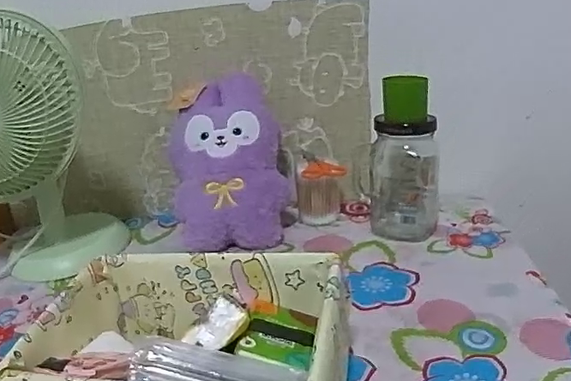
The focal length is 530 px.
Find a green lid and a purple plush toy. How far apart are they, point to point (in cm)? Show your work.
Green lid: pixel (405, 100), depth ≈ 54.9 cm
Purple plush toy: pixel (225, 167), depth ≈ 58.3 cm
Offset in the image plane ≈ 21.1 cm
Depth offset = 58.3 - 54.9 = 3.4 cm
Distance = sqrt(offset in the image plane^2 + depth offset^2) = sqrt(21.1^2 + 3.4^2) = 21.4 cm
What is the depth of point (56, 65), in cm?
45.1
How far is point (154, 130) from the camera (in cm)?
67.5
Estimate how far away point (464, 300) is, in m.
0.488
